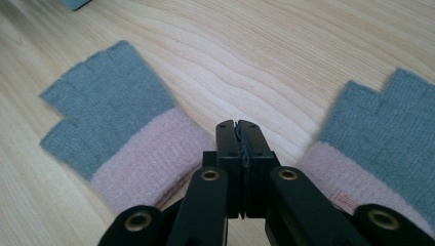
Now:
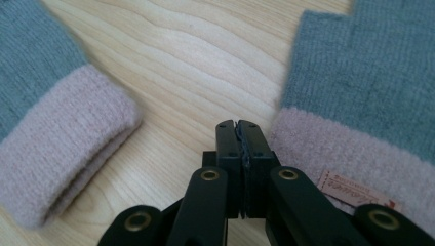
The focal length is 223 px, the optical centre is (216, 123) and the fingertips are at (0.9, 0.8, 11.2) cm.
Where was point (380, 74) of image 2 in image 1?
[392, 139]
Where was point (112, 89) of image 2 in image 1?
[195, 129]
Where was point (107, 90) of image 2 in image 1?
[192, 130]
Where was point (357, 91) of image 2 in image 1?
[373, 146]
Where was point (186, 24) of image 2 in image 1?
[248, 84]
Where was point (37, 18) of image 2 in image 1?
[136, 66]
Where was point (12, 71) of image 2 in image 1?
[117, 104]
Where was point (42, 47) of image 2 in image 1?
[139, 88]
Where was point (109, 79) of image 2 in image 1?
[192, 121]
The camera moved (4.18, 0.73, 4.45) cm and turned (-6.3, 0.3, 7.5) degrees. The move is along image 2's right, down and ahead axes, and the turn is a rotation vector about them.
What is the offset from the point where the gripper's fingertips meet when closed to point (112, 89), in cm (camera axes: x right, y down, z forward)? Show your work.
In image 1: (195, 129)
Lens distortion: small
With the camera's turn undone = (195, 129) rotated by (6.3, -0.3, -7.5) degrees = (193, 107)
Parallax in x = 193 − 112 = 81 px
Pixels from centre = 193 − 216 = -23 px
Depth = (focal length × move right − pixels from centre × move ahead) ÷ parallax = (223 × 4.18 − (-23) × 4.45) ÷ 81 = (932.14 − (-102.35)) ÷ 81 = 1034.49 ÷ 81 = 12.8 cm
Right of the camera = (x − centre x) × depth ÷ focal length = (112 − 216) × 12.8 ÷ 223 = -6.0 cm
Down from the camera = (y − centre y) × depth ÷ focal length = (89 − 123) × 12.8 ÷ 223 = -2.0 cm
Offset = (right, down, depth) − fingertips = (-6.0, -2.0, 12.8) − (0.9, 0.8, 11.2) = (-6.9, -2.8, 1.6) cm
Between the fingers? no
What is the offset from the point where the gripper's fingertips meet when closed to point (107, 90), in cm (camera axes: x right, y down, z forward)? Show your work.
In image 1: (192, 130)
Lens distortion: small
With the camera's turn undone = (192, 130) rotated by (6.3, -0.3, -7.5) degrees = (190, 109)
Parallax in x = 190 − 107 = 83 px
Pixels from centre = 190 − 216 = -26 px
Depth = (focal length × move right − pixels from centre × move ahead) ÷ parallax = (223 × 4.18 − (-26) × 4.45) ÷ 83 = (932.14 − (-115.7)) ÷ 83 = 1047.84 ÷ 83 = 12.6 cm
Right of the camera = (x − centre x) × depth ÷ focal length = (107 − 216) × 12.6 ÷ 223 = -6.2 cm
Down from the camera = (y − centre y) × depth ÷ focal length = (90 − 123) × 12.6 ÷ 223 = -1.9 cm
Offset = (right, down, depth) − fingertips = (-6.2, -1.9, 12.6) − (0.9, 0.8, 11.2) = (-7.1, -2.7, 1.4) cm
Between the fingers? no
